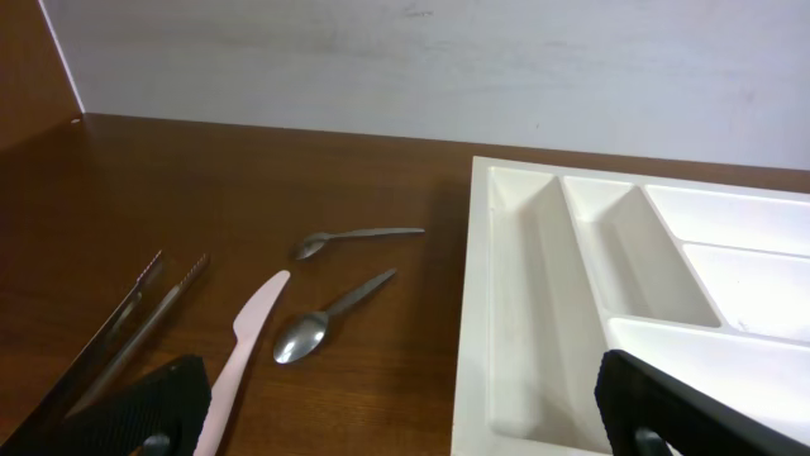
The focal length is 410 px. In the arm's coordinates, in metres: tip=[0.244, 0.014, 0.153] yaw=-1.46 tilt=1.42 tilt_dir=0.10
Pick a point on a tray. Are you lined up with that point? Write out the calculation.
Tray: at (646, 265)
Going straight down, the gripper lands: below the image
Offset right in the image ≈ 0.231 m
Offset up in the image ≈ 0.233 m
Image right, in the arm's axes = (cos(yaw), sin(yaw)) = (cos(-1.46), sin(-1.46)) = (0.111, -0.994)
Image up, in the arm's axes = (-sin(yaw), cos(yaw)) = (0.994, 0.111)
Move = offset right × image right + offset up × image up = 0.231 × (0.111, -0.994) + 0.233 × (0.994, 0.111) = (0.257, -0.204) m
Target = tip + move = (0.244, 0.014) + (0.257, -0.204) = (0.501, -0.190) m
Distance to move = √(0.257² + (-0.204)²) = 0.328 m
Lined up (within 0.02 m)? 0.328 ≥ 0.02, so no
